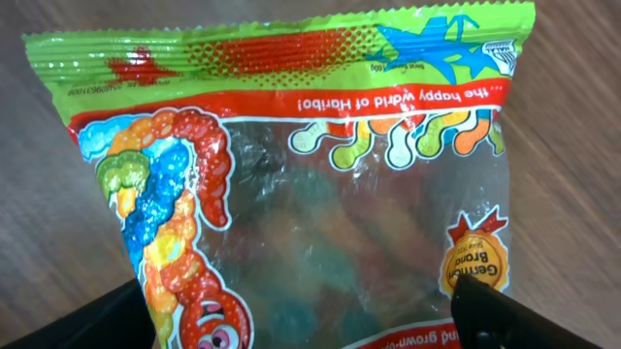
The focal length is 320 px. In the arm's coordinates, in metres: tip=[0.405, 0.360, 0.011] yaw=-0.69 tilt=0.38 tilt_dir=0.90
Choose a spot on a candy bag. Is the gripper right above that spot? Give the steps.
Candy bag: at (289, 142)
Where the gripper would land: (307, 288)
Error right in the image: about -0.005 m
Error up in the image: about 0.044 m
Image right, in the arm's axes = (cos(yaw), sin(yaw)) = (cos(-0.69), sin(-0.69)) = (0.771, -0.637)
Image up, in the arm's axes = (-sin(yaw), cos(yaw)) = (0.637, 0.771)
Move = error right * image right + error up * image up = -0.005 * (0.771, -0.637) + 0.044 * (0.637, 0.771) = (0.024, 0.037) m
New position = tip + move = (0.405, 0.360) + (0.024, 0.037) = (0.429, 0.397) m
Length of the move = sqrt(0.024^2 + 0.037^2) = 0.044 m
Lined up (within 0.02 m)? 0.044 >= 0.02, so no
